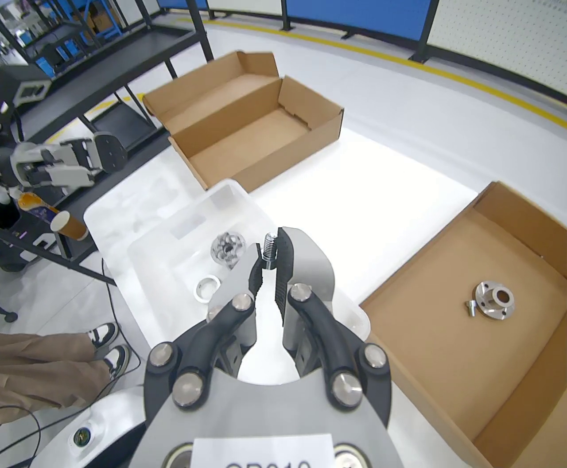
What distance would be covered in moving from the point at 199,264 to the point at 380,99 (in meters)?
1.55

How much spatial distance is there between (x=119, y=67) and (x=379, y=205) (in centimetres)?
83.1

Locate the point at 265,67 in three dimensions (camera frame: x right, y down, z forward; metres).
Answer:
(-0.033, -0.468, 0.592)

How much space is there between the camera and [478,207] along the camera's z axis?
32.9 cm

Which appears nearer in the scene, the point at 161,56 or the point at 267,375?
the point at 267,375

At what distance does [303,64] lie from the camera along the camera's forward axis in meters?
1.75

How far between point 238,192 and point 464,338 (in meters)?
0.37

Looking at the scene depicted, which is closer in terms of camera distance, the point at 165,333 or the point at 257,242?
the point at 165,333

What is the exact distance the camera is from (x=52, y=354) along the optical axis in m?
0.70

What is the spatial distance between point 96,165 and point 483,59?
1948 millimetres

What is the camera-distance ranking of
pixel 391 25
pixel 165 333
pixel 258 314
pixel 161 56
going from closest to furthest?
1. pixel 165 333
2. pixel 258 314
3. pixel 161 56
4. pixel 391 25

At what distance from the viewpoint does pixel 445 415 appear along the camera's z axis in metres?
0.20

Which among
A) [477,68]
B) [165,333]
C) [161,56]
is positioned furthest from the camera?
[477,68]

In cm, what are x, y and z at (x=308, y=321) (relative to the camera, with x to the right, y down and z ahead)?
(1.1, 3.3, 7.7)

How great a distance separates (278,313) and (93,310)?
1.23m

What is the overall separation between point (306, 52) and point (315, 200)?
2.14m

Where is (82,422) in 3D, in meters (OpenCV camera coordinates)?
(-0.481, 0.474, 0.473)

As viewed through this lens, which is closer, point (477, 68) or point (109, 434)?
point (109, 434)

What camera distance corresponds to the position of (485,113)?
1.11 metres

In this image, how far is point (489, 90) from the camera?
3.880 feet

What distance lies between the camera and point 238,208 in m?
0.39

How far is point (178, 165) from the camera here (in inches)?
20.68

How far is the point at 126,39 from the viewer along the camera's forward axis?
735mm
